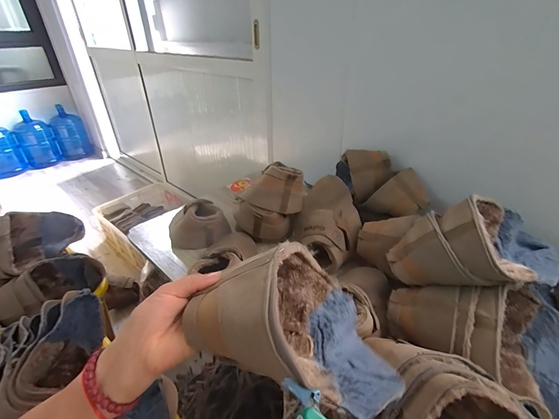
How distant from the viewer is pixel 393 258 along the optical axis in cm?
56.6

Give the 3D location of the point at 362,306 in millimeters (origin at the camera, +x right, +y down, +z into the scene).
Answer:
(145, 170, 504)

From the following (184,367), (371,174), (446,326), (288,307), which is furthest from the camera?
(184,367)

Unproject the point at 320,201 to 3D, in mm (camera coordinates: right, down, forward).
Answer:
(111, -21, 772)

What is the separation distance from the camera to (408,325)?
50.1 cm

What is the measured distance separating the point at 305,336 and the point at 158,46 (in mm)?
1980

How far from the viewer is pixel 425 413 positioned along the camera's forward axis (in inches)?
13.39

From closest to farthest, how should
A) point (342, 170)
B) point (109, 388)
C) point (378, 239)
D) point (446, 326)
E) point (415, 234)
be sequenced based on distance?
point (109, 388)
point (446, 326)
point (415, 234)
point (378, 239)
point (342, 170)

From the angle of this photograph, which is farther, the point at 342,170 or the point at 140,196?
the point at 140,196

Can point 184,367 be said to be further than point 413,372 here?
Yes

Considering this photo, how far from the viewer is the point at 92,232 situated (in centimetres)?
193.0

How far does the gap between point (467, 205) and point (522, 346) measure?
25.3 cm

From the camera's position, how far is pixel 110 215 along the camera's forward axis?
1744 millimetres

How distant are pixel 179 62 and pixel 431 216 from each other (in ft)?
5.294

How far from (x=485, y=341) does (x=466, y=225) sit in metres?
0.183

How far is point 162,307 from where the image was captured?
28.5cm

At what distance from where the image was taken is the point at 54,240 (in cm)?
87.3

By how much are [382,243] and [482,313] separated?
9.70 inches

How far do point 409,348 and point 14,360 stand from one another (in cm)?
77.9

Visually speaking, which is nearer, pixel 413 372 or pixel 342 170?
pixel 413 372

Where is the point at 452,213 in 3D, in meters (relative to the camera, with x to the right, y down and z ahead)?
(0.330, 0.008, 0.549)

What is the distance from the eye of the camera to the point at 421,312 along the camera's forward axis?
499 millimetres

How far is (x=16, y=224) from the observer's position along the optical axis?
2.877 ft
